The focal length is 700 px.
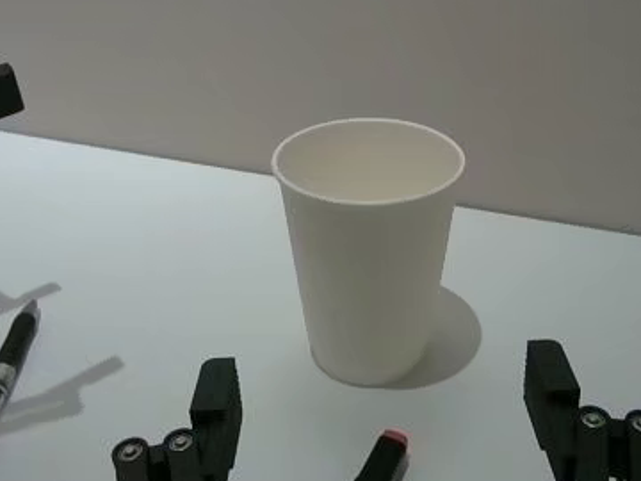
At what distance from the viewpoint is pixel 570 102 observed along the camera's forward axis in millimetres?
426

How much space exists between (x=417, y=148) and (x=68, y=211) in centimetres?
27.9

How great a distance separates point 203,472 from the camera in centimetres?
14.9

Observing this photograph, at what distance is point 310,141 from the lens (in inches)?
13.58

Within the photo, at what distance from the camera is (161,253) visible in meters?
0.46

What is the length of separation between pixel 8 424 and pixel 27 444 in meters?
0.02

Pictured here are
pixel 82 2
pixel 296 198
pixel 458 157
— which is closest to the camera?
pixel 296 198

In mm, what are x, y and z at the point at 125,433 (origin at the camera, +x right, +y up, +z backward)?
(-89, -88, -339)

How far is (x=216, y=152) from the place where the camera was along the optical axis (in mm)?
545

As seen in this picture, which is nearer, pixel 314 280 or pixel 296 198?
pixel 296 198

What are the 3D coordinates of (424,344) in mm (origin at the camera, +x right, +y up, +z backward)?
(53, -52, -359)

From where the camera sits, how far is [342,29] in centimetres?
45.5

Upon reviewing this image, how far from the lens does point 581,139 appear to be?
437mm

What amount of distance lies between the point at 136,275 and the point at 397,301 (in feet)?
0.63

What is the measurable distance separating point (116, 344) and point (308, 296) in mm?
123

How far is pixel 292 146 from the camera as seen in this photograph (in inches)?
13.29

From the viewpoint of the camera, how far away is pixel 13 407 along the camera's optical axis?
1.168ft

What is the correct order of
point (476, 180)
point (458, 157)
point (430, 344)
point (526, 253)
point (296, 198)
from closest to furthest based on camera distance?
point (296, 198) → point (458, 157) → point (430, 344) → point (526, 253) → point (476, 180)

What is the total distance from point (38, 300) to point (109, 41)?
0.21 meters

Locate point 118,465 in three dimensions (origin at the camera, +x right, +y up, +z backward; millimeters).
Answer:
(-40, -45, -149)

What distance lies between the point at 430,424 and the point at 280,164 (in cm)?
14.0

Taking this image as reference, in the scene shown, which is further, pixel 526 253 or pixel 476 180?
pixel 476 180
